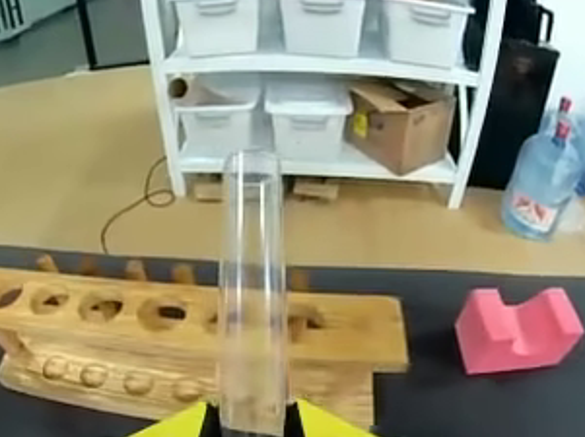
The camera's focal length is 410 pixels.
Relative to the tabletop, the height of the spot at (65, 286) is 3.3 inches.
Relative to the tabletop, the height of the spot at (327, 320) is 3.4 inches.
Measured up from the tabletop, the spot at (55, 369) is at 0.6 inches.
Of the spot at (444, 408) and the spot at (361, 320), the spot at (361, 320) is higher.
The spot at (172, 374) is 0.7 inches above the tabletop.
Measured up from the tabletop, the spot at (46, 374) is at 0.6 inches.
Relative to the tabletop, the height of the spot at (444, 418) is 0.0 inches.
